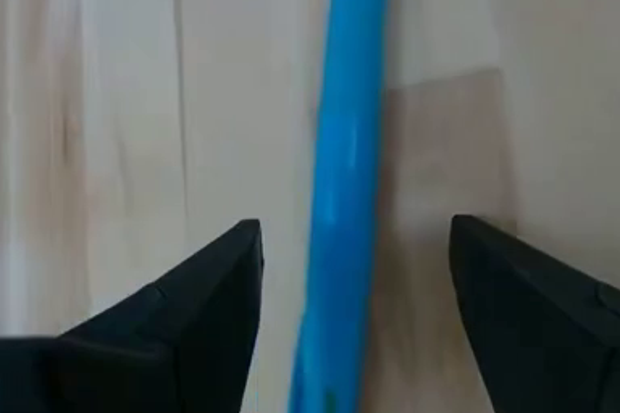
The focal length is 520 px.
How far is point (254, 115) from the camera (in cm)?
13.9
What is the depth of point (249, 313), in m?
0.090
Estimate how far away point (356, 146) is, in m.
0.113
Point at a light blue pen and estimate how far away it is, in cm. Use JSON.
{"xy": [333, 329], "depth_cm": 11.0}
